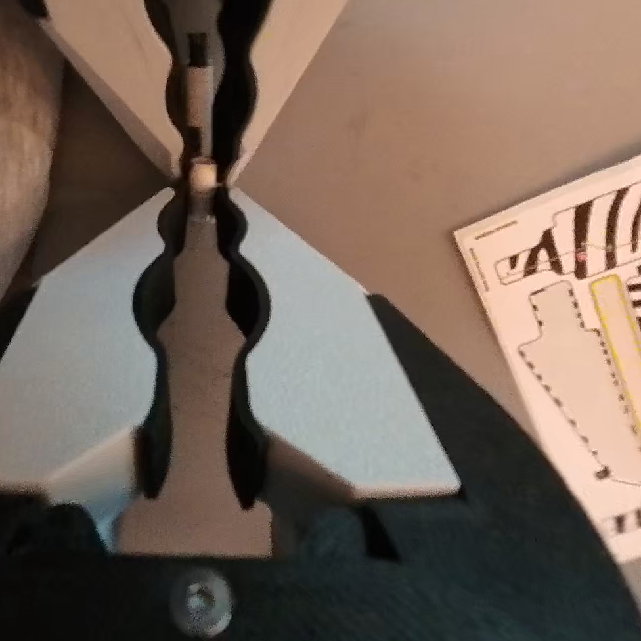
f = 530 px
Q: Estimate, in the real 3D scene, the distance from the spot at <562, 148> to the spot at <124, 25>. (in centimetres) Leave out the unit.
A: 13.1
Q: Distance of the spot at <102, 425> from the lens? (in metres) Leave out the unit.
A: 0.069
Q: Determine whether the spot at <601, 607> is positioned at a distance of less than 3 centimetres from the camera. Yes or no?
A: No.
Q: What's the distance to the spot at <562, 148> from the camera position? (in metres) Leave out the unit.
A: 0.168
